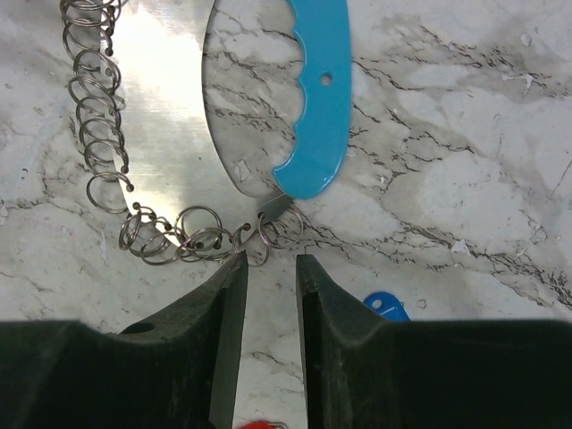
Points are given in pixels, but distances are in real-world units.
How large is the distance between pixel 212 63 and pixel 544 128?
174mm

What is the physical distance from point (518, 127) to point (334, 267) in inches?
4.73

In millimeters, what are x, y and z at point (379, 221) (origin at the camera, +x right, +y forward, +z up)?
(49, 187, -3)

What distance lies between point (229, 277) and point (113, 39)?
142mm

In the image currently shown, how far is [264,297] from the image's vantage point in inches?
7.60

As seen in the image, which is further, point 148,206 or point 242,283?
point 148,206

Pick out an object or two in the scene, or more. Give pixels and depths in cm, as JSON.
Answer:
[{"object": "dark blue key", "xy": [386, 307], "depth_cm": 19.2}, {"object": "light-blue strap", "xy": [321, 117], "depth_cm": 17.6}]

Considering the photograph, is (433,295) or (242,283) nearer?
(242,283)

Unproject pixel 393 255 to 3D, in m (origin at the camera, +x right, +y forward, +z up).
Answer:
(0.057, 0.190, -0.021)

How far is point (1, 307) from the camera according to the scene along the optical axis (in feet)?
0.637

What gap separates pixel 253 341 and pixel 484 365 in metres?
0.179

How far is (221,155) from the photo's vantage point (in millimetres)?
183

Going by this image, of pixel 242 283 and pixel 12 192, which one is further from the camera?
pixel 12 192

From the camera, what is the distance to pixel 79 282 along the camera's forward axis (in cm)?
19.2

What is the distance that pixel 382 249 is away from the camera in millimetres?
189

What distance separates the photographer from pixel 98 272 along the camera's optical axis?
0.191 m

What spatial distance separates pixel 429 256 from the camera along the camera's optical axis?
190 mm

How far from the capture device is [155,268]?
191mm
